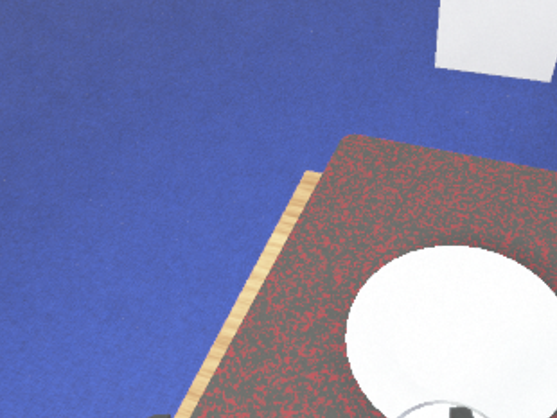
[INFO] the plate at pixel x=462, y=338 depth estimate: 0.39 m
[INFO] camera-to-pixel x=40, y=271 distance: 1.38 m
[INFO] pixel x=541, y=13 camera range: 1.44 m
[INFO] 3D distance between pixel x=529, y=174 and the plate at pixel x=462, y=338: 0.21 m
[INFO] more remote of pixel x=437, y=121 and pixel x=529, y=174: Pixel x=437, y=121
